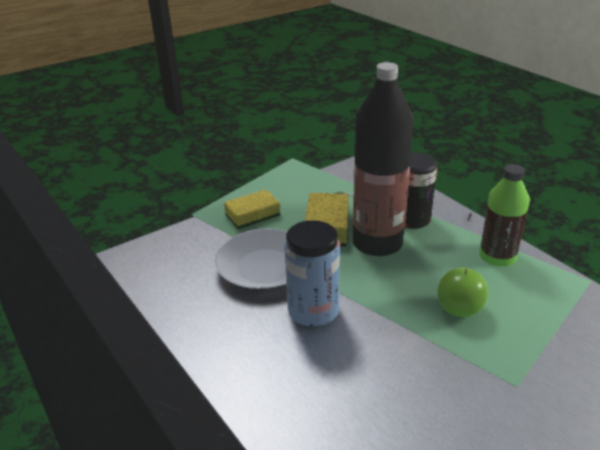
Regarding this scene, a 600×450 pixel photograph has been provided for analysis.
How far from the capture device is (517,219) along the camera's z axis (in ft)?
3.069

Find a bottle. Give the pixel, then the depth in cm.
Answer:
[382,165], 92.2 cm

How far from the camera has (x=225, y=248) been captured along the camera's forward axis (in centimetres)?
101.7

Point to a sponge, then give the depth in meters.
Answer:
(252, 209), 1.096 meters

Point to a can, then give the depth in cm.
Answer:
[420,190], 103.1 cm

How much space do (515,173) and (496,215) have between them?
0.242 ft

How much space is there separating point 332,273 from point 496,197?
29.5 centimetres

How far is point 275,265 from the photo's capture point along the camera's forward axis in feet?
3.289

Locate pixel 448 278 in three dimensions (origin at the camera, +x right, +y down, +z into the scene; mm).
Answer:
(214, 77, 873)

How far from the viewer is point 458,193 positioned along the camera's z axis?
2603 mm

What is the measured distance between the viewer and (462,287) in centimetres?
85.5

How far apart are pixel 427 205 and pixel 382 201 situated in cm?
13.2

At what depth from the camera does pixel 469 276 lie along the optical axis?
866 millimetres

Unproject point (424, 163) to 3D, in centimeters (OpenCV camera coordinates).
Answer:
(21.1, -10.4, 102.7)

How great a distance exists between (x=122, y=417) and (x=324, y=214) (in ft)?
2.501

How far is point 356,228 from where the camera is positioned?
1019mm

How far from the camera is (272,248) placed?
103.8 cm
